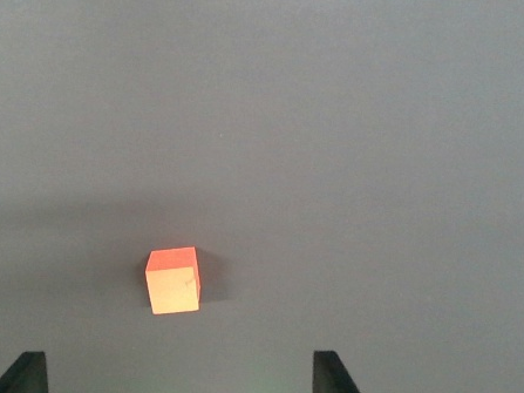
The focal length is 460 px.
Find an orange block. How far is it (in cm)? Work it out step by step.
Position in the image: (172, 280)
Endpoints: (170, 249), (175, 312)
Apparent size = sqrt((175 - 170)^2 + (312 - 249)^2) = 63 px
True size ≈ 8.3 cm
Depth = focal length * true size / apparent size = 460 * 8.3 / 63 = 60.6 cm
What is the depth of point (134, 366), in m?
0.68
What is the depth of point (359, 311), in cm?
63.9
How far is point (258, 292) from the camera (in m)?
0.63
